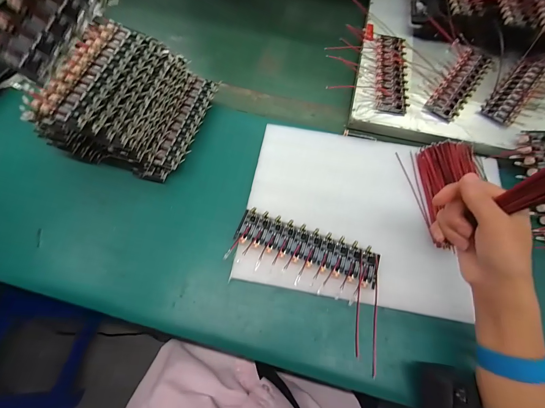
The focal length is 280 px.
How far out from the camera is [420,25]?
482 millimetres

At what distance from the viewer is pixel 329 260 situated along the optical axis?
0.312m

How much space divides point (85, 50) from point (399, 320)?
481 millimetres

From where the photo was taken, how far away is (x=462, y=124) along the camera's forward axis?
39.5 cm

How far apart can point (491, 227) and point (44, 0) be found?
1.235 feet

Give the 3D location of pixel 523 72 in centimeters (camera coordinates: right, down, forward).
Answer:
(39.4, -20.7, 43.2)

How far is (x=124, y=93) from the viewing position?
0.336 meters

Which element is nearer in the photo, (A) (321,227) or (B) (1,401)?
(A) (321,227)

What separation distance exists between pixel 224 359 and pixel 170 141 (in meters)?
0.333

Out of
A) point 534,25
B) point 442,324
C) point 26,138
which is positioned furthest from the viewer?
point 534,25

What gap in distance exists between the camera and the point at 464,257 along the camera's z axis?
0.258 m

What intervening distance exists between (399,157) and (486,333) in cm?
22.3

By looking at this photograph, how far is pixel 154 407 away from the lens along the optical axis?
0.342 meters

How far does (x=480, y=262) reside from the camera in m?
0.236

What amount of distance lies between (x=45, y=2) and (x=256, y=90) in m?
0.288

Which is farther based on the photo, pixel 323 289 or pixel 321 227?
pixel 321 227

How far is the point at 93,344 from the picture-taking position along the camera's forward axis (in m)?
0.926

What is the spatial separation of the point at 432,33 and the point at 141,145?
1.667 feet

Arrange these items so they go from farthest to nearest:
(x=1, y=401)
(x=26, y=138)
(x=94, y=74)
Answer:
(x=1, y=401) > (x=26, y=138) > (x=94, y=74)

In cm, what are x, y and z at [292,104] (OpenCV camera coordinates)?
(3.1, -15.4, 42.6)

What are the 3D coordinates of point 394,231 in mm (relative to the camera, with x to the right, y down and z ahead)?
(150, 33, 339)

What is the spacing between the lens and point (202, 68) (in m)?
0.459

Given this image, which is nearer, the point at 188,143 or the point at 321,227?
the point at 321,227
